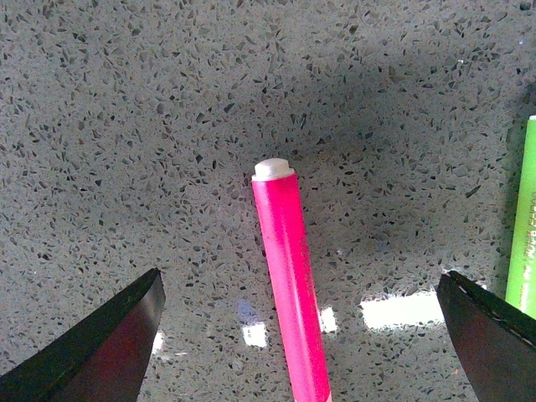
<question>I need to know which of the green marker at column 522, row 275 and the pink pen at column 276, row 190 is closer to the gripper fingertips.</question>
<answer>pink pen</answer>
